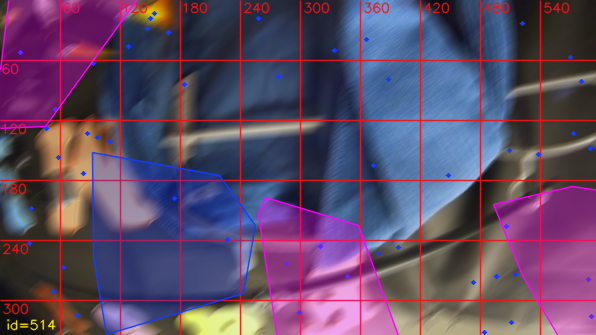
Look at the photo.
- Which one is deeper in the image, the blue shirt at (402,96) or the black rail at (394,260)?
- The black rail.
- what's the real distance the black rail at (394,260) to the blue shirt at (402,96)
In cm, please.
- 21.3 centimetres.
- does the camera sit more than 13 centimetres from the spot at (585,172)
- Yes.
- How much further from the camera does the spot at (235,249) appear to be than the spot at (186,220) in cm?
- 33.7 centimetres.
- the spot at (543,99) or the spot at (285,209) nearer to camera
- The spot at (285,209).
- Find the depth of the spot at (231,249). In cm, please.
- 57.3 centimetres.
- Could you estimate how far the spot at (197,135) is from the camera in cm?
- 22.0 centimetres.
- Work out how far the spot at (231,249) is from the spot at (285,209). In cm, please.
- 40.9 centimetres.
